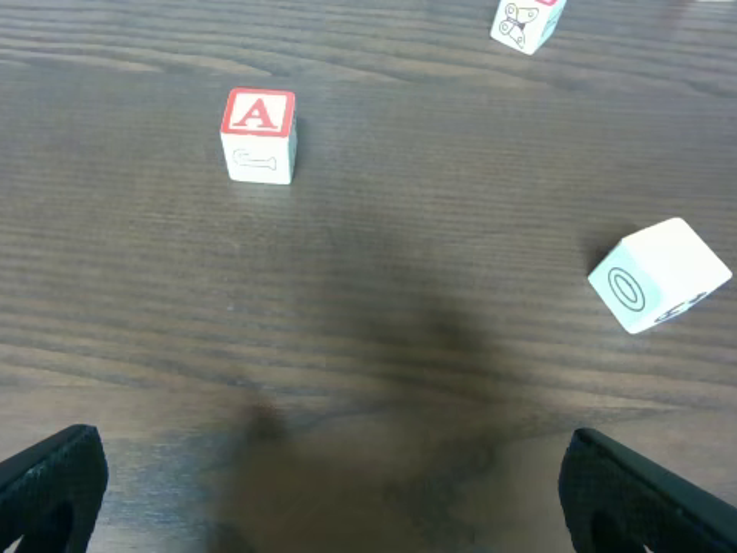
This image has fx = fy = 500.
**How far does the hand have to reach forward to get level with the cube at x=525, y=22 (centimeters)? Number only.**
24.6

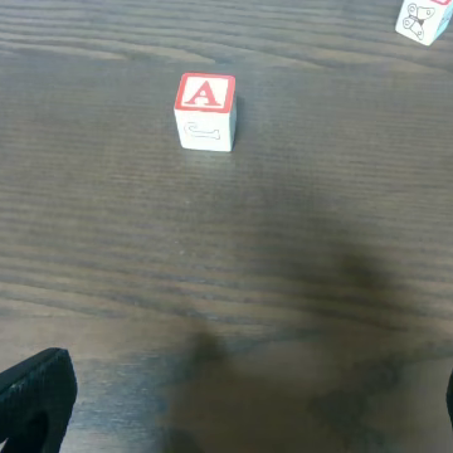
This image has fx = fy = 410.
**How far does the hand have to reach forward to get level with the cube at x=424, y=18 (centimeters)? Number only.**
24.5

